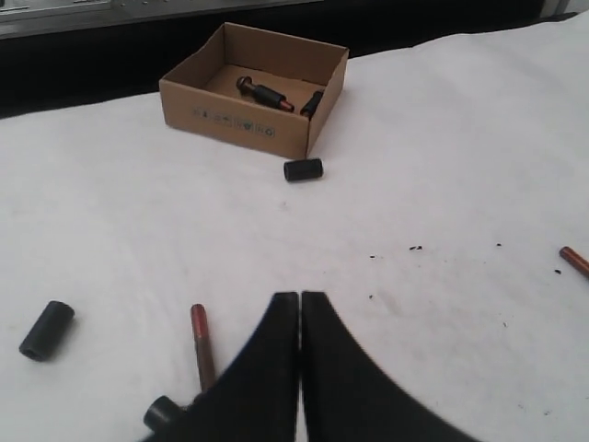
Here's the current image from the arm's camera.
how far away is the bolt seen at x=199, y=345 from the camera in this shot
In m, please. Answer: Somewhere near 0.283 m.
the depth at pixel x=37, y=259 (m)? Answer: Estimated at 0.329 m.
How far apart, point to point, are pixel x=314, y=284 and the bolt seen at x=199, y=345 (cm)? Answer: Approximately 9.0 cm.
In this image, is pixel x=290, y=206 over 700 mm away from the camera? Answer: Nope.
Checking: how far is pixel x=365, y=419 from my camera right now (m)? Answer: I'd estimate 0.065 m.
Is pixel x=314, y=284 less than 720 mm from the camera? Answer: Yep.
